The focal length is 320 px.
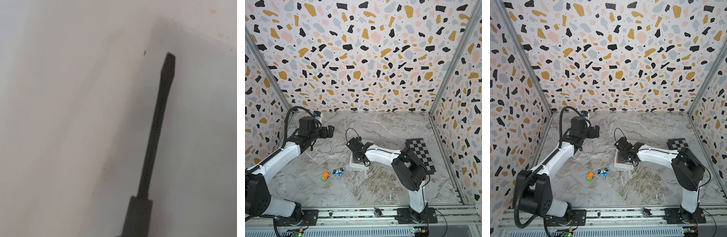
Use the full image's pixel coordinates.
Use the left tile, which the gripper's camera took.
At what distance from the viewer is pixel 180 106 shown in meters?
0.123

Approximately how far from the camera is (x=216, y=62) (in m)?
0.122

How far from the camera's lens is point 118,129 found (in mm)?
125

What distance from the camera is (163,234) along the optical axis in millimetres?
118

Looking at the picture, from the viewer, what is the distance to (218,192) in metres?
0.116
